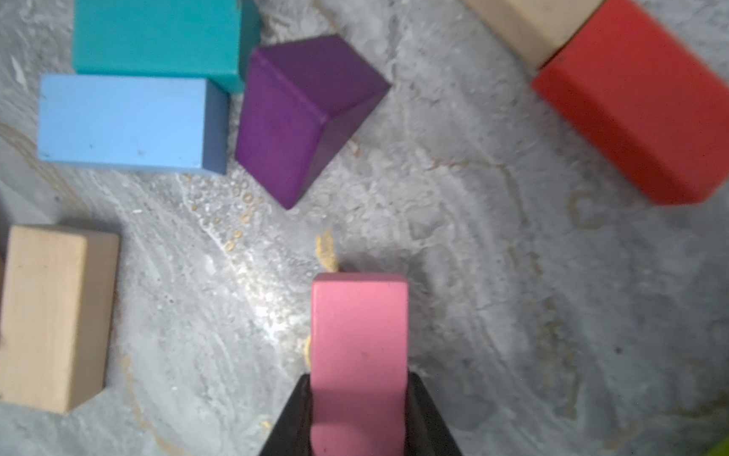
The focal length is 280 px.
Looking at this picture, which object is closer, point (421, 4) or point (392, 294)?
point (392, 294)

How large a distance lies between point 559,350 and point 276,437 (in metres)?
0.100

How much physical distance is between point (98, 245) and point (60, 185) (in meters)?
0.033

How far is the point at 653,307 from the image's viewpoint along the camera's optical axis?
0.104 metres

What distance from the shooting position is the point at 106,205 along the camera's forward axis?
10.9 centimetres

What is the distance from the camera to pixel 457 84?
10.5 cm

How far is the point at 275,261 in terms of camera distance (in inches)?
4.21

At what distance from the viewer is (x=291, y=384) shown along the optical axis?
107mm

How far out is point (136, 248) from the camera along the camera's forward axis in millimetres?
109

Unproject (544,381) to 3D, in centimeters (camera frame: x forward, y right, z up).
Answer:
(10.5, 6.6, -5.2)

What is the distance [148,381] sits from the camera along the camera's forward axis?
0.355 ft

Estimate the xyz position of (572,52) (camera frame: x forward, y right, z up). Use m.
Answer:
(0.092, 0.067, 0.052)

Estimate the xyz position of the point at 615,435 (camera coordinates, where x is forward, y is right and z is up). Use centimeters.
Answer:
(10.4, 9.1, -7.0)

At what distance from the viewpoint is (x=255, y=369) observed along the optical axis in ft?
0.351

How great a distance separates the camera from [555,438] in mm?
104

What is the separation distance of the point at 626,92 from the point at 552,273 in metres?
0.060

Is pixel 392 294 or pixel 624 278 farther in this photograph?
pixel 624 278

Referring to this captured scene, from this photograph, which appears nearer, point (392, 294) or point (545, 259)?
point (392, 294)

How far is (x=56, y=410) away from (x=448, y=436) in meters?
0.129

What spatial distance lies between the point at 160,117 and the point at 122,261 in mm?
55

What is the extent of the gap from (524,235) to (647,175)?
0.138 feet
